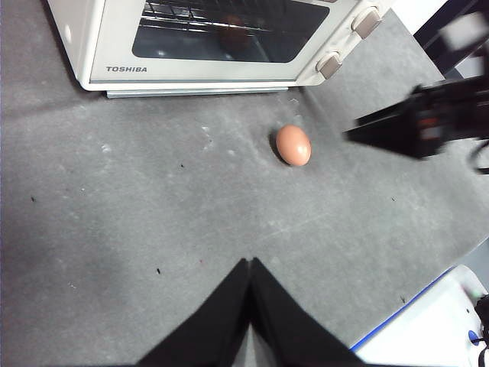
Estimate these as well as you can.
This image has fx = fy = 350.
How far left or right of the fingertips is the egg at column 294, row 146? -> 57 millimetres to the right.
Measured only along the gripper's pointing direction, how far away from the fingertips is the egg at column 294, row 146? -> 339 millimetres.
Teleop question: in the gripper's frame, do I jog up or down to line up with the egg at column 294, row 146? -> Down.
